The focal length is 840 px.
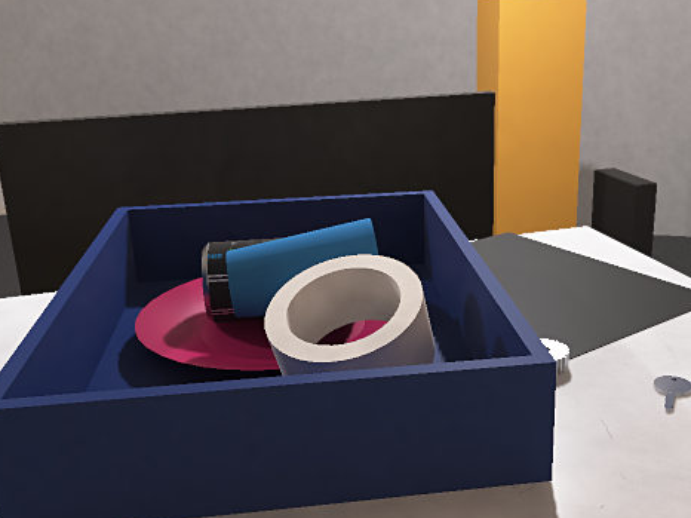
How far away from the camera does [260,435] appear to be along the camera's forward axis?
0.448 m

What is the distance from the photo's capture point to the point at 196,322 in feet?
2.307

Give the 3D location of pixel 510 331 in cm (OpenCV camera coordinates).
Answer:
(10.0, 4.4, 50.3)

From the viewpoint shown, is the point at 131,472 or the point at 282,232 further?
the point at 282,232

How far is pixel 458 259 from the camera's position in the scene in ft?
2.153

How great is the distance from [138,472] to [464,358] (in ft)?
0.876

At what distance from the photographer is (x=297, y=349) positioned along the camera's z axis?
521 mm

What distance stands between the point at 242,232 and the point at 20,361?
350 millimetres

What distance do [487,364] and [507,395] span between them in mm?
21

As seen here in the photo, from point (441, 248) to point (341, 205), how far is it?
0.125 m

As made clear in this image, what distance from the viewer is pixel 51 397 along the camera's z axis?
442mm

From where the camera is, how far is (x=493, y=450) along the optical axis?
0.462 meters

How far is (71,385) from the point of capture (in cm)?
57.4

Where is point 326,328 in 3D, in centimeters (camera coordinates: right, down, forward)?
(-1.3, 4.9, 59.8)

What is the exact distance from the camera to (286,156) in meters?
1.133
